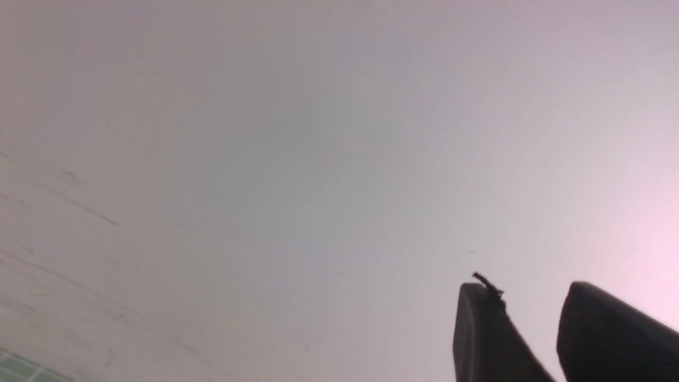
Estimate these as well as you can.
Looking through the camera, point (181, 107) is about 47.8 centimeters away.
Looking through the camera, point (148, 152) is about 49.6 centimeters away.
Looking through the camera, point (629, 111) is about 48.9 centimeters away.
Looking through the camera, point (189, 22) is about 44.6 centimeters away.
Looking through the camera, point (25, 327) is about 57.6 centimeters away.
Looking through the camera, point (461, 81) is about 47.4 centimeters away.
